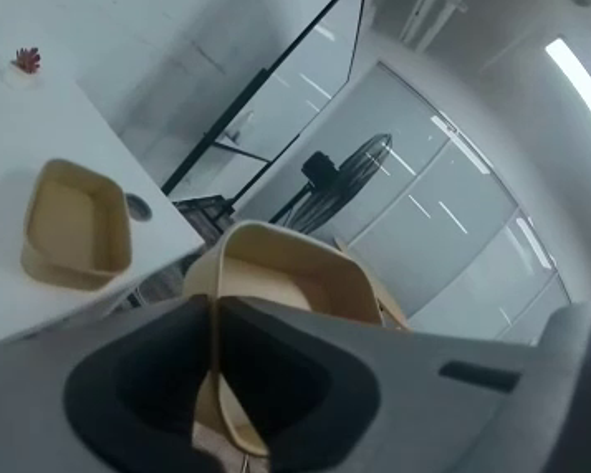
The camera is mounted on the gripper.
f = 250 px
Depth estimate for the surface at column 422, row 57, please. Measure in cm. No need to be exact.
230

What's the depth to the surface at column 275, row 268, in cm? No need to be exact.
20

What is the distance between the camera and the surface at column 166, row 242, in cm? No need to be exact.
38

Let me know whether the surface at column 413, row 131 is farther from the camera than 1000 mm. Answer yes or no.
yes

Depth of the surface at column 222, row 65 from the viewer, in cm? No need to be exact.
93

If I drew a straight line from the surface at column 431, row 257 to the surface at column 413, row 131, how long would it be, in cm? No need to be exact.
131

